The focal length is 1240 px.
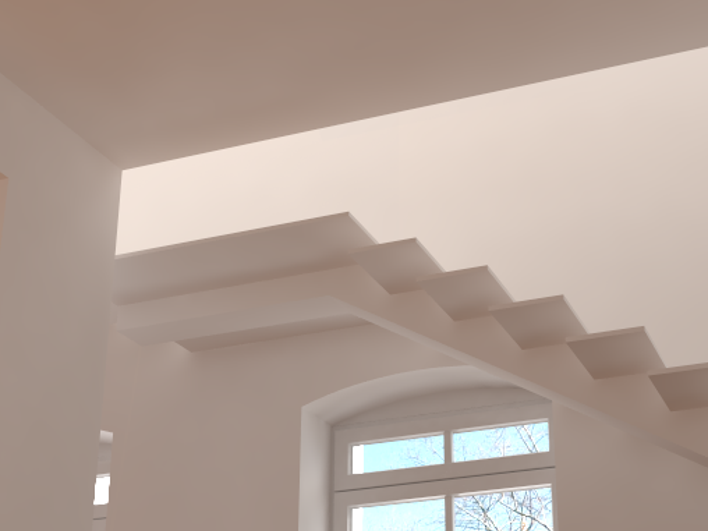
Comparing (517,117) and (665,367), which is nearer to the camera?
(665,367)

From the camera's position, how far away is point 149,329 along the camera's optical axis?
6.02 m

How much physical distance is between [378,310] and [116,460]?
1924 mm

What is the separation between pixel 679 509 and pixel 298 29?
2.57 meters

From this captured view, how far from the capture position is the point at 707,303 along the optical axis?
5.56 meters

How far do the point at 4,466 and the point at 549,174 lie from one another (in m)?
3.00

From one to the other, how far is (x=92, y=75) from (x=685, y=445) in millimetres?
2713

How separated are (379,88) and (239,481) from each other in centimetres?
226

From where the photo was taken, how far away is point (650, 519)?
5.28 meters

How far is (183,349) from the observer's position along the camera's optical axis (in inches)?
263

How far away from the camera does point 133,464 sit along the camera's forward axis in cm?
652

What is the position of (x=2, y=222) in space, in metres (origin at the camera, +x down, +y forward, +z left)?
(-0.16, 4.84, 1.32)

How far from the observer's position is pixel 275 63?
192 inches

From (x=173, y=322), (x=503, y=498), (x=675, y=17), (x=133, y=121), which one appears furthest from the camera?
(x=503, y=498)

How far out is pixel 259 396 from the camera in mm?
6365

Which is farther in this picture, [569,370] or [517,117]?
[517,117]

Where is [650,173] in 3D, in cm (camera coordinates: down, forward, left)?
(-45, 595, -143)

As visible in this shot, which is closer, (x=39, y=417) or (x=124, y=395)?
(x=39, y=417)

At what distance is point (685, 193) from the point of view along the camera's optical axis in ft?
19.1

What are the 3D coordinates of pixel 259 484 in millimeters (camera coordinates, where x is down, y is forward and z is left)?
(1090, 6160, 469)

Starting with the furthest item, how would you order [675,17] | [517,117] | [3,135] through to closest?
[517,117], [3,135], [675,17]

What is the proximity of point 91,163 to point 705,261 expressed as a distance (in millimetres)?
2782

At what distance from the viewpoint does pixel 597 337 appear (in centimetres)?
452
